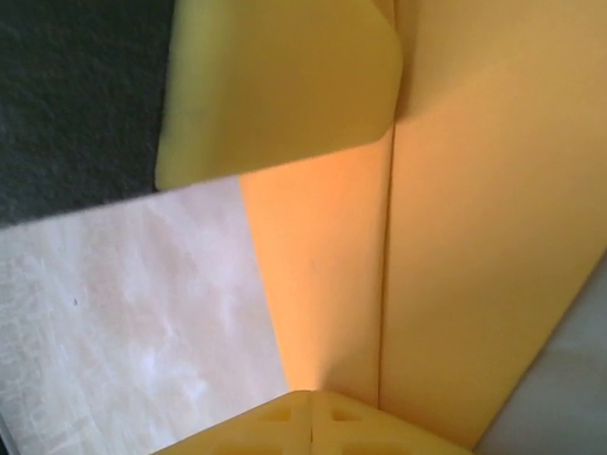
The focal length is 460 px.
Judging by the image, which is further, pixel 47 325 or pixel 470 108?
pixel 47 325

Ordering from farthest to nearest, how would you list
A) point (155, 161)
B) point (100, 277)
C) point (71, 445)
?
point (71, 445), point (100, 277), point (155, 161)

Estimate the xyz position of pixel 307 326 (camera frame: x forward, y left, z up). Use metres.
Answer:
(0.095, -0.001, -0.021)

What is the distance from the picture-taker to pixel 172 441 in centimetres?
14.9

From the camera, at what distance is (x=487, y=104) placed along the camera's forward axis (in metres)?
0.064

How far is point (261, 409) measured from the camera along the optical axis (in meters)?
0.080

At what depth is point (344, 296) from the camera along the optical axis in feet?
0.284

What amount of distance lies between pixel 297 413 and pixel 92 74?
0.207ft

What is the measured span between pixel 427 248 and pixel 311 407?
3.5 cm

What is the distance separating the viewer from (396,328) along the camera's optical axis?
79 millimetres

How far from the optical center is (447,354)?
0.237 feet

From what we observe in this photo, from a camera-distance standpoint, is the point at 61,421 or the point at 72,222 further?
the point at 61,421

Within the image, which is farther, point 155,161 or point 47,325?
point 47,325

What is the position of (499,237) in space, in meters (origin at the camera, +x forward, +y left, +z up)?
(0.064, -0.028, -0.001)

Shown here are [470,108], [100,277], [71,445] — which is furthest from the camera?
[71,445]

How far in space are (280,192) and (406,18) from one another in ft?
0.135

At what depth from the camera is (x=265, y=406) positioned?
82 millimetres

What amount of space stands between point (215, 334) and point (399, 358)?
5.9 centimetres

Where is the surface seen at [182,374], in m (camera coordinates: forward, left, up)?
(0.138, 0.036, -0.044)

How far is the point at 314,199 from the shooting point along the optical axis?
0.089 meters

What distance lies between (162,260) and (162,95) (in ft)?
0.335

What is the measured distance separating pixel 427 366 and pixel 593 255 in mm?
31

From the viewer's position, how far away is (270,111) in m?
0.052
